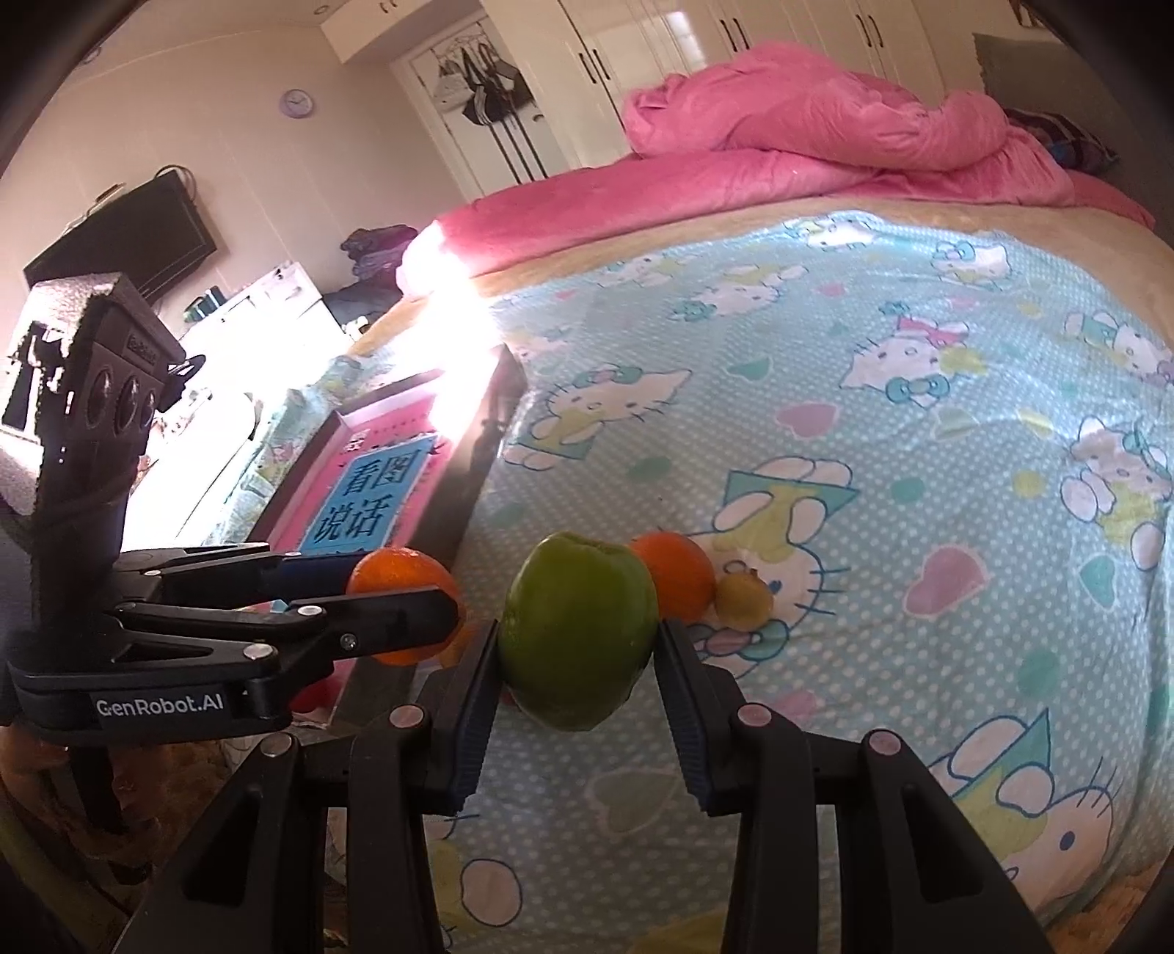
Query: If someone said the orange at column 679, row 564 is nearer the camera than the green apple, would they be right or wrong?
Result: wrong
Query: If a depth image from this camera shows near things brighter, would the green apple appear darker than the orange at column 679, row 564?
Result: no
